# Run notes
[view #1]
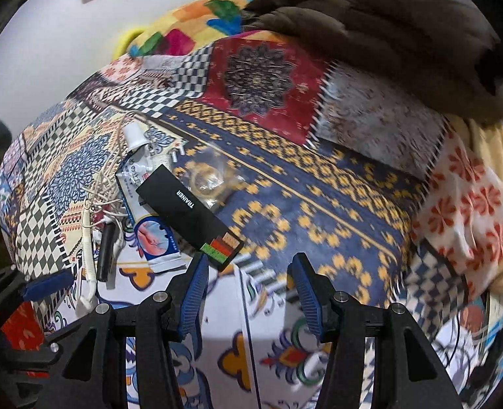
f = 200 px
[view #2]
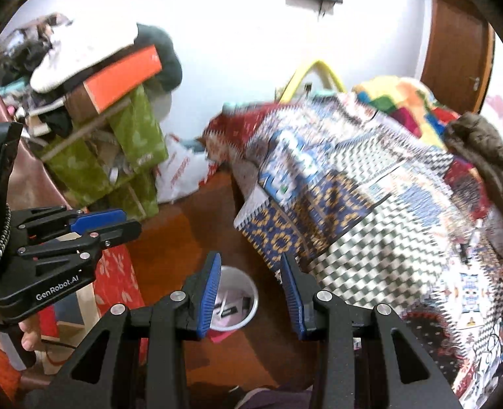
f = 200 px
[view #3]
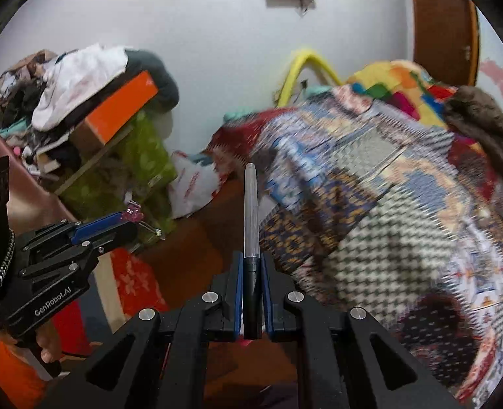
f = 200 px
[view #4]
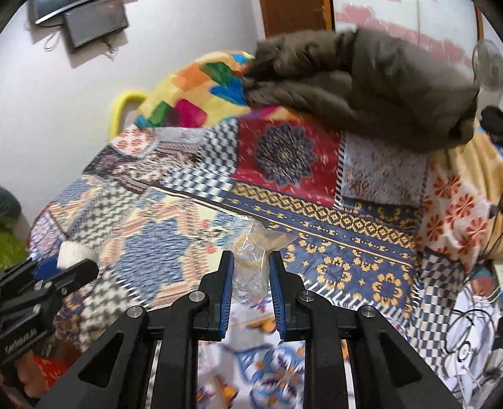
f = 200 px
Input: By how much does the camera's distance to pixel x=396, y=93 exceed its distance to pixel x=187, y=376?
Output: 13 centimeters
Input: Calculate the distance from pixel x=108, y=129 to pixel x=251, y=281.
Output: 134 centimeters
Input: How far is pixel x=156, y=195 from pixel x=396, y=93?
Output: 41 centimeters
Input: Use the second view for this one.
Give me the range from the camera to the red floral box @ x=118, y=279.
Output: 54 centimeters
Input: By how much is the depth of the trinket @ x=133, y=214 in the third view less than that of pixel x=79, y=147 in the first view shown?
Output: 6 centimeters
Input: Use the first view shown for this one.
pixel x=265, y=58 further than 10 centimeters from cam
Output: yes
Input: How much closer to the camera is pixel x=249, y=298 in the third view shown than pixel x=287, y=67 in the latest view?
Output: 23 centimeters
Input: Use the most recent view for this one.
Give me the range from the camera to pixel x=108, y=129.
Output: 97 centimeters
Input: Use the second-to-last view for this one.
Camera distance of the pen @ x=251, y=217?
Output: 14 centimeters
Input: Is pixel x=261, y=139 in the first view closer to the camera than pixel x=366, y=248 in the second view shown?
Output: yes
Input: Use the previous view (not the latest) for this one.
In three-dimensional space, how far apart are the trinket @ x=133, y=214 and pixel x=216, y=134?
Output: 50 centimeters
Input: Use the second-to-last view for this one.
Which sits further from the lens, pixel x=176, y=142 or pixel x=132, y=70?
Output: pixel x=176, y=142
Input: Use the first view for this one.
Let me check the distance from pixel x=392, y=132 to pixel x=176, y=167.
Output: 23 centimeters
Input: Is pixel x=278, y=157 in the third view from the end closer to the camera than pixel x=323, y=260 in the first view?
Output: no
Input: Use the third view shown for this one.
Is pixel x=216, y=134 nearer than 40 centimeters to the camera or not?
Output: no
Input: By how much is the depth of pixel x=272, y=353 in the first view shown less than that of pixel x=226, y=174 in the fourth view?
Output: 31 centimeters
